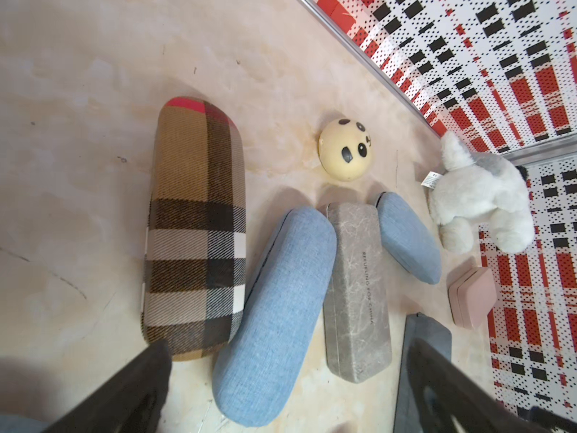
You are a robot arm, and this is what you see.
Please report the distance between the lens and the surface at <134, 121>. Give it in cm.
17.1
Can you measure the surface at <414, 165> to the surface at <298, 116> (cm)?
26.5
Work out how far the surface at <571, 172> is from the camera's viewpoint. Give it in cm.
54.5
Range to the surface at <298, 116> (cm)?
27.1
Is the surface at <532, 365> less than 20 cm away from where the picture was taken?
nope
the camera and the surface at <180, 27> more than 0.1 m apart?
yep
